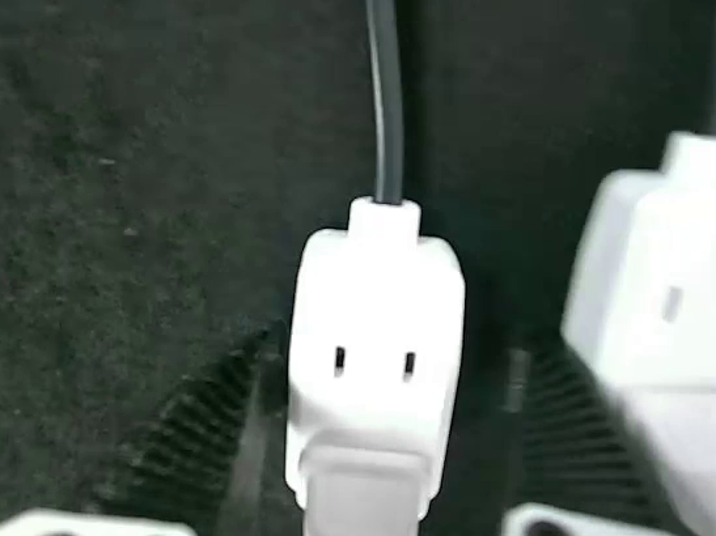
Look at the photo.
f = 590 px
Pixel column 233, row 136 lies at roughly 10.9 cm from the camera.
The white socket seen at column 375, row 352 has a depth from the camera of 10.1 cm.
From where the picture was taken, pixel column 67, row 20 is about 10.2 cm away.
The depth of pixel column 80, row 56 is 10.4 cm.
